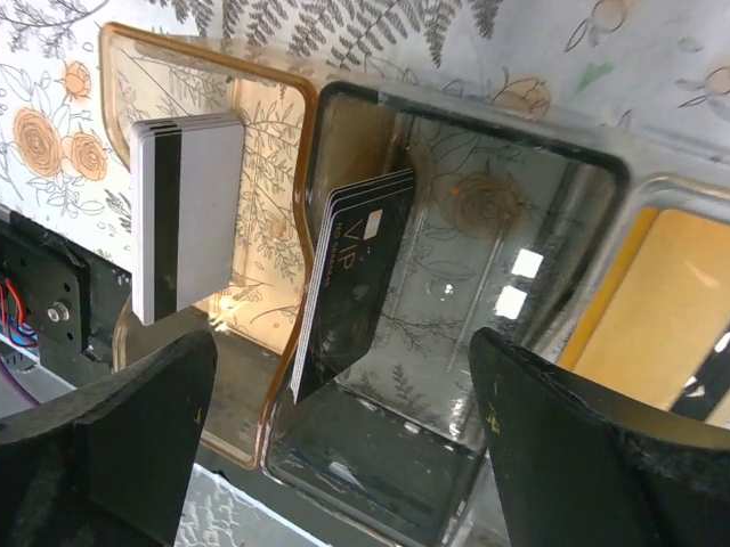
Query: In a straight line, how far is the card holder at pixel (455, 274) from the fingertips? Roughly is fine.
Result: about 77 mm
